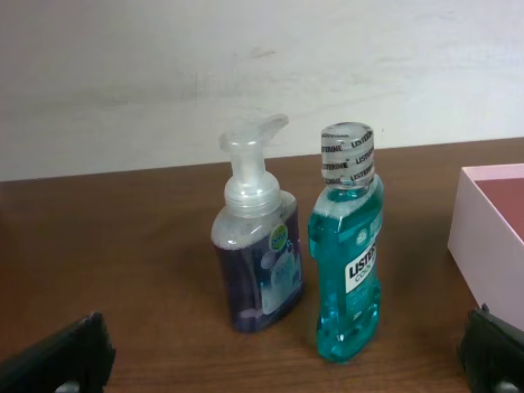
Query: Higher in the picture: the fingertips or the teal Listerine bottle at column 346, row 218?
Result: the teal Listerine bottle at column 346, row 218
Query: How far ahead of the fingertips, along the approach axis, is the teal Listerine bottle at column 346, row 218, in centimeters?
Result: 11.5
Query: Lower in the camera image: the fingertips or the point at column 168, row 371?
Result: the point at column 168, row 371
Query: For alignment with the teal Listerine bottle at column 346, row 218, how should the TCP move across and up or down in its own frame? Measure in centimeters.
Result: 3.4 right; 3.0 down
